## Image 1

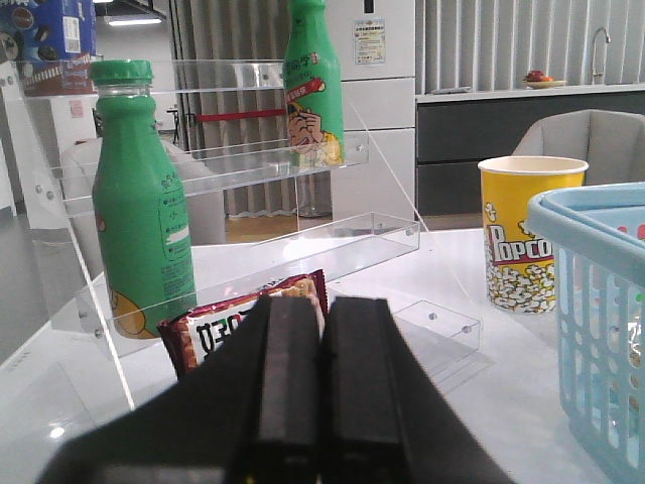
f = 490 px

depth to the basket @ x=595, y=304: 33.9 centimetres
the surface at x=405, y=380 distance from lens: 8.1 centimetres
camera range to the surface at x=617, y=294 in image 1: 31.6 centimetres
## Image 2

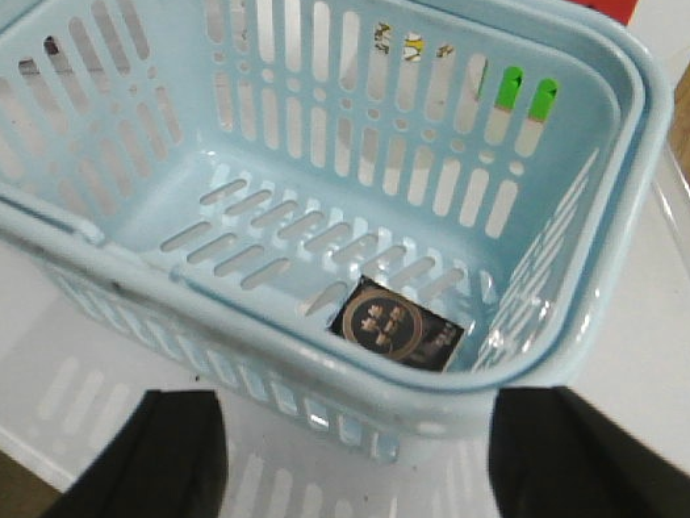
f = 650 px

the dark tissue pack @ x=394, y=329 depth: 39.2 centimetres
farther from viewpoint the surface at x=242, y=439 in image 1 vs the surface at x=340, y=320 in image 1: the surface at x=340, y=320 in image 1
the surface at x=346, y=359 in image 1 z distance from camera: 8.6 centimetres
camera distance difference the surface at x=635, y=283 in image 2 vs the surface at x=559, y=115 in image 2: 11.2 centimetres
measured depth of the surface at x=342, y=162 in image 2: 45.0 centimetres
